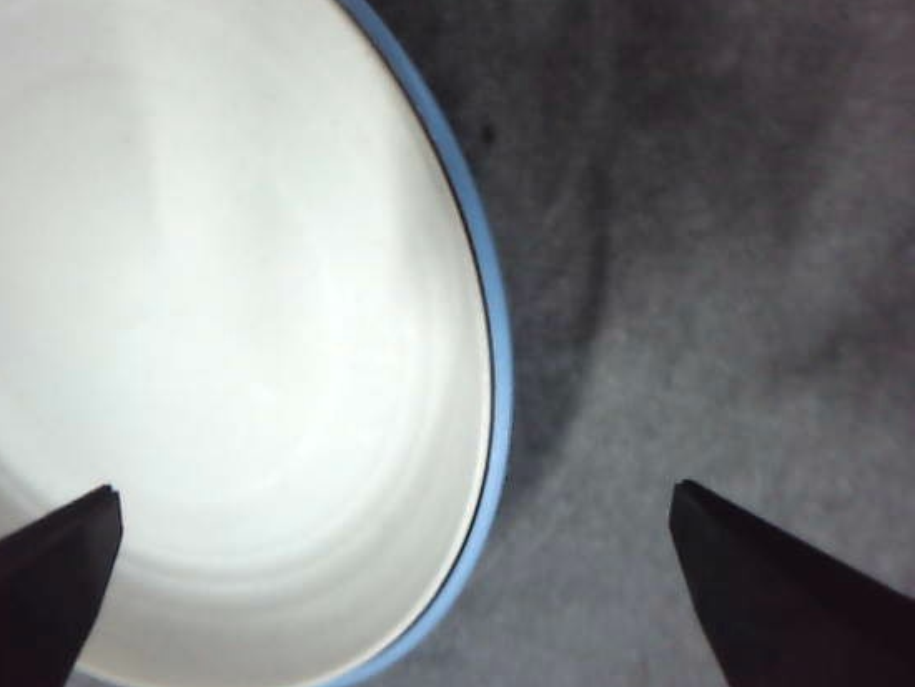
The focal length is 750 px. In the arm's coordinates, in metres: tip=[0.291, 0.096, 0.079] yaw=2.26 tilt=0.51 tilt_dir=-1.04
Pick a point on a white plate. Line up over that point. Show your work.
White plate: pixel (150, 296)
Going straight down, the gripper lands at: (471, 441)
Gap right in the picture ≈ -0.103 m
Gap up in the picture ≈ 0.011 m
Picture right, in the arm's axes = (cos(yaw), sin(yaw)) = (cos(2.26), sin(2.26)) = (-0.636, 0.772)
Picture up, in the arm's axes = (-sin(yaw), cos(yaw)) = (-0.772, -0.636)
Move = gap right × picture right + gap up × picture up = -0.103 × (-0.636, 0.772) + 0.011 × (-0.772, -0.636) = (0.057, -0.087) m
New position = tip + move = (0.291, 0.096) + (0.057, -0.087) = (0.348, 0.009) m
Length of the move = √(0.057² + (-0.087)²) = 0.104 m
Lined up before the move (within 0.02 m)? 0.104 ≥ 0.02, so no
